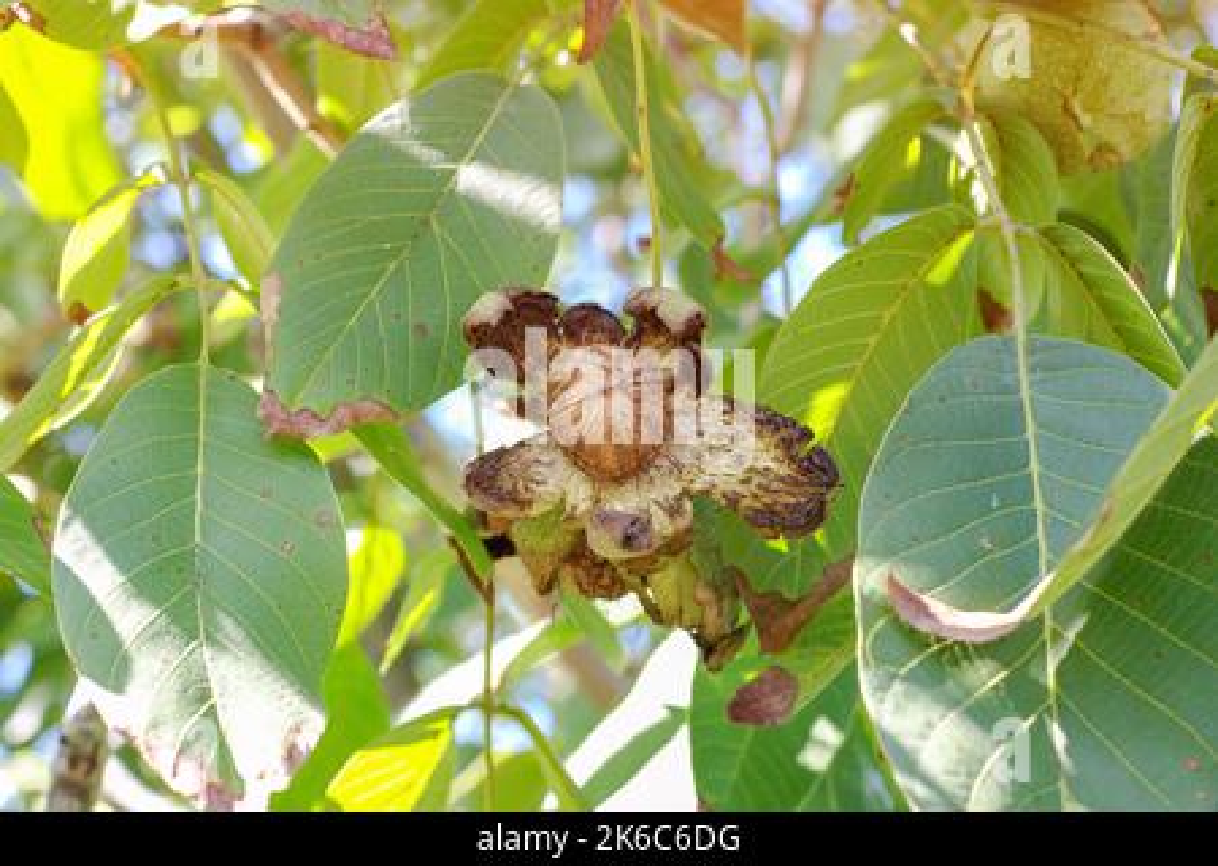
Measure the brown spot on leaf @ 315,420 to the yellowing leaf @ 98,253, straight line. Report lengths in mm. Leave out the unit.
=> 168
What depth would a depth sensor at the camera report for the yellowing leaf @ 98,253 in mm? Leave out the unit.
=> 897
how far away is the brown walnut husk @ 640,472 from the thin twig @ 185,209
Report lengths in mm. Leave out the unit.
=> 175
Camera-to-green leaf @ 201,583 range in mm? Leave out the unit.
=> 740
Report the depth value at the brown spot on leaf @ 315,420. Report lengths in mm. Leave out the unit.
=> 758
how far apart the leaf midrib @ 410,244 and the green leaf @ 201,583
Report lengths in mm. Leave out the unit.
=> 108
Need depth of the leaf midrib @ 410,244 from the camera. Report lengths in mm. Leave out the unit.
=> 786
